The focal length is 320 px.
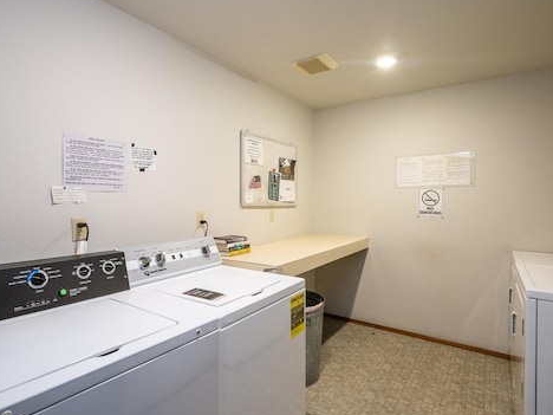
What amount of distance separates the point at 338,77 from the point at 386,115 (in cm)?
78

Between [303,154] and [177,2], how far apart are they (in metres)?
2.00

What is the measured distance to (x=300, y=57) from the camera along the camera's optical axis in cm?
222

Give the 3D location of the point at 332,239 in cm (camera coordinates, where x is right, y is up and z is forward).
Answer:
(51, -30, 307)

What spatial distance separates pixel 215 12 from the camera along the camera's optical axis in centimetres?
165

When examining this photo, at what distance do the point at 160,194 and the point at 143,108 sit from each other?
486 mm

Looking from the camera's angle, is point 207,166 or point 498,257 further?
point 498,257

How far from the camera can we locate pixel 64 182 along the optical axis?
4.47ft

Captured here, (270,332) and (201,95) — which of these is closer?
(270,332)

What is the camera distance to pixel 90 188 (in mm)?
1458

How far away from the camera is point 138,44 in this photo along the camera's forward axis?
1674 mm

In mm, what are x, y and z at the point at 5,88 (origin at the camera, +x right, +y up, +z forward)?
(-1083, 476, 1178)

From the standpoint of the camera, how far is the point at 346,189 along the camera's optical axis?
3.37 m

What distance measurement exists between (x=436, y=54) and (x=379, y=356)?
7.57 ft

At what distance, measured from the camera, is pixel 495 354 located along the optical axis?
277cm

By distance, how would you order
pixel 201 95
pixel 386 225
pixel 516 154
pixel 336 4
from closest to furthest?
pixel 336 4 → pixel 201 95 → pixel 516 154 → pixel 386 225

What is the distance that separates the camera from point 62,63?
135 cm

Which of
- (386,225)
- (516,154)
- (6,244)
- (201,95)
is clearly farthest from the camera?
(386,225)

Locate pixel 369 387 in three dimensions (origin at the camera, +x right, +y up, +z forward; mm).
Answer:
(621, -1223, 2267)

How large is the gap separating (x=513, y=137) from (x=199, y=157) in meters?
2.46

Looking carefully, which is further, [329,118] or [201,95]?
[329,118]

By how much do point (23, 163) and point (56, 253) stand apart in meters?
0.41

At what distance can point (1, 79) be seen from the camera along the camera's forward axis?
117 centimetres
